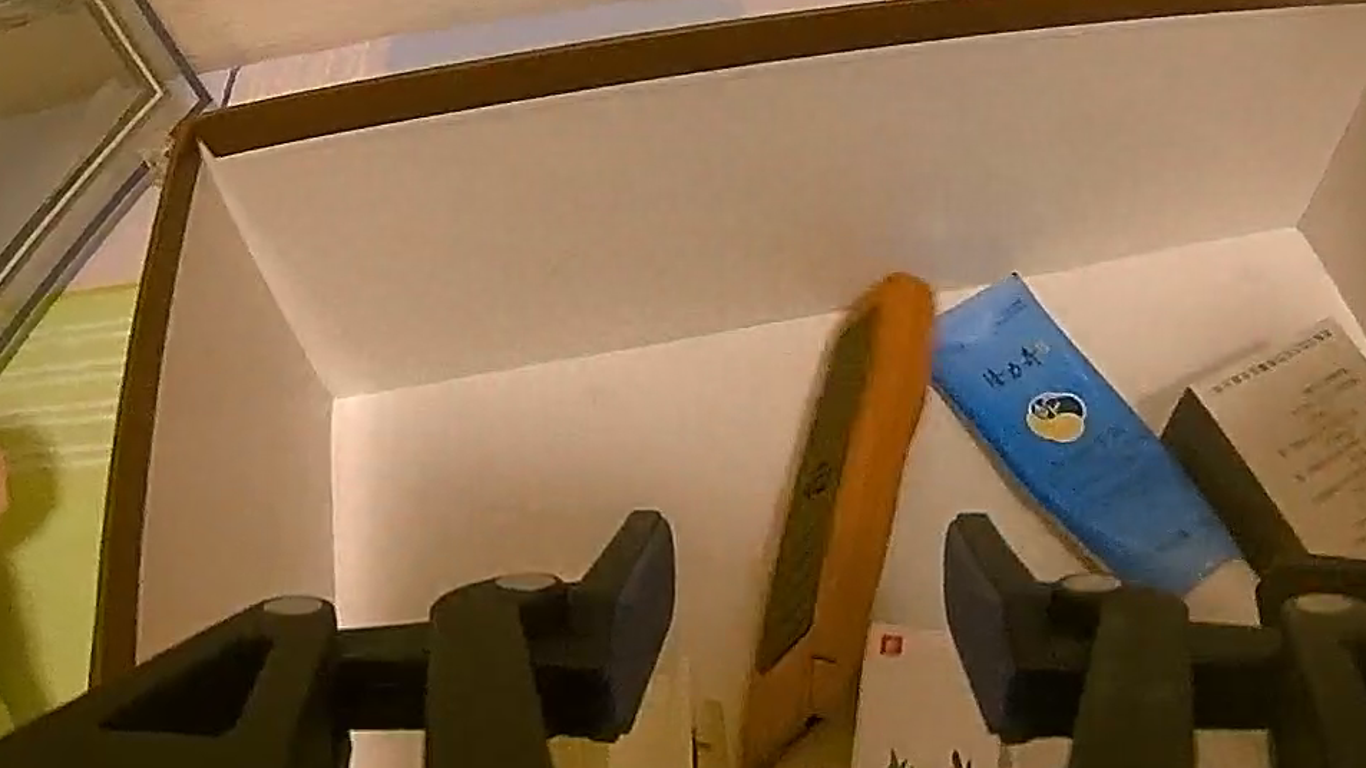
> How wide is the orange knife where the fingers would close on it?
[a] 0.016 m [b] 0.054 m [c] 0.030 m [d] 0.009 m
c
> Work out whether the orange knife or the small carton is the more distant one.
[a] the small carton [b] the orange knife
b
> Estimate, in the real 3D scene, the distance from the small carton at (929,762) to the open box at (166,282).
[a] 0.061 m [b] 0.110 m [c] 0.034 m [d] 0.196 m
d
